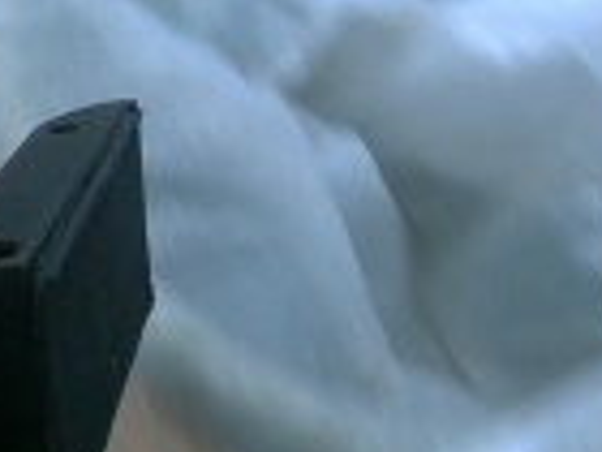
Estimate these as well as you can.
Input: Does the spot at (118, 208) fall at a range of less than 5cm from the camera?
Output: no
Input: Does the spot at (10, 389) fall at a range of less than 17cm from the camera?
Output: yes
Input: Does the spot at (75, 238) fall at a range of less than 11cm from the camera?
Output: yes
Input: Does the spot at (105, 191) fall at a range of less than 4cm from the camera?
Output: no
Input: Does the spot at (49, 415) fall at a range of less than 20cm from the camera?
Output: yes
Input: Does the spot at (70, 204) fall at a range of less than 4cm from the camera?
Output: no
